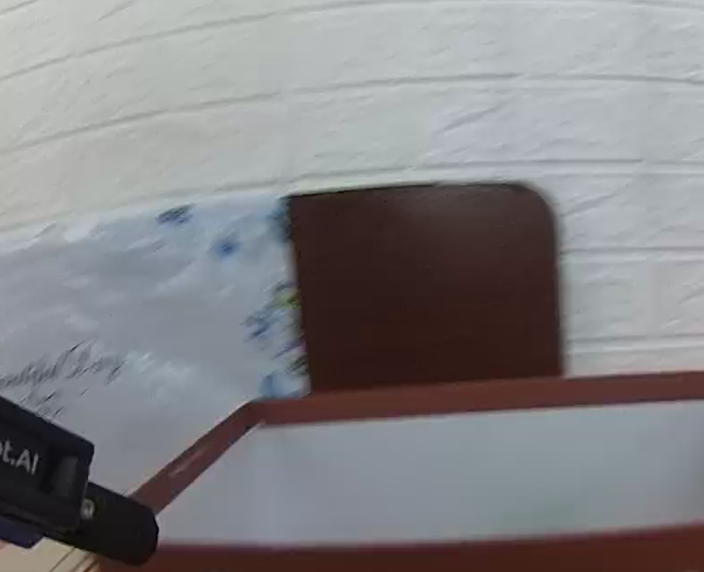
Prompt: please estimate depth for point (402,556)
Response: 16.9cm

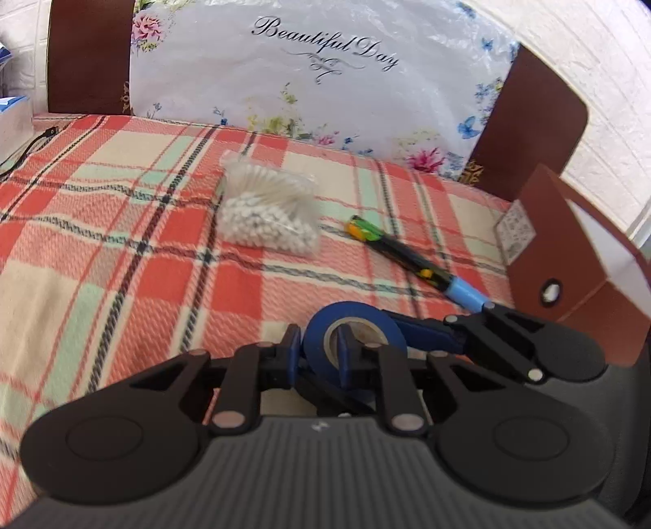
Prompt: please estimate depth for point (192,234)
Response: 19.3cm

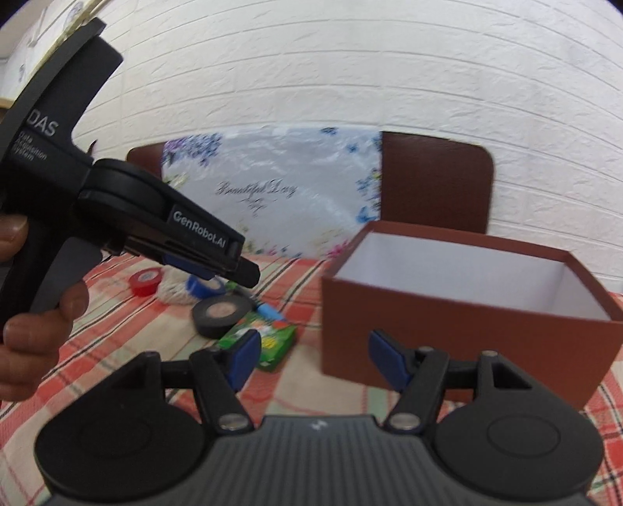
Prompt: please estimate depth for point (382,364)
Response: 11.8cm

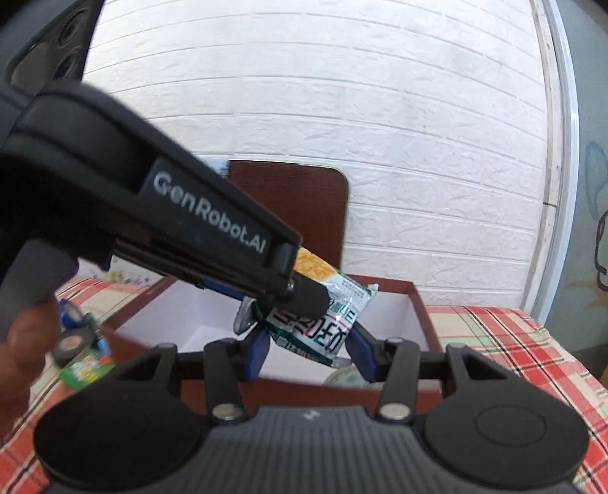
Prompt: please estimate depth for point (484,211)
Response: 48.7cm

